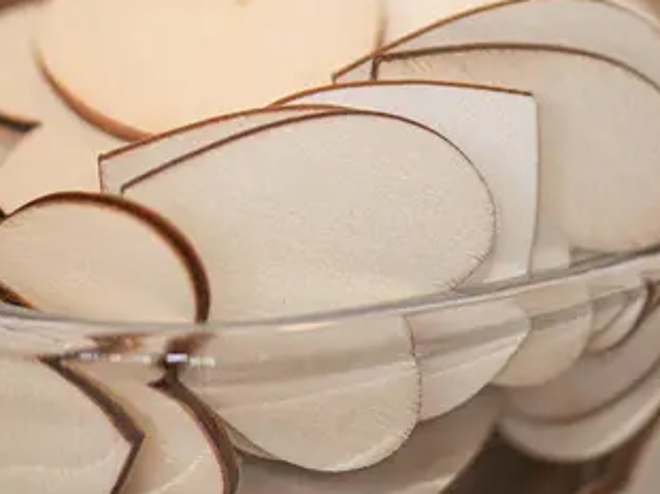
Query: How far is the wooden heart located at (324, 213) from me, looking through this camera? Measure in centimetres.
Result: 22.2
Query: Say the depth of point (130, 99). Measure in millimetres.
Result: 248
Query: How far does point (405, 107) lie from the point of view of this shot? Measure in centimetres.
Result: 22.7
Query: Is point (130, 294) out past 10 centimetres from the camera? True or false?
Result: true
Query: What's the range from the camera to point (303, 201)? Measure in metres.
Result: 0.222
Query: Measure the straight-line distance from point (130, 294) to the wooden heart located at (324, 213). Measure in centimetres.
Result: 2.1
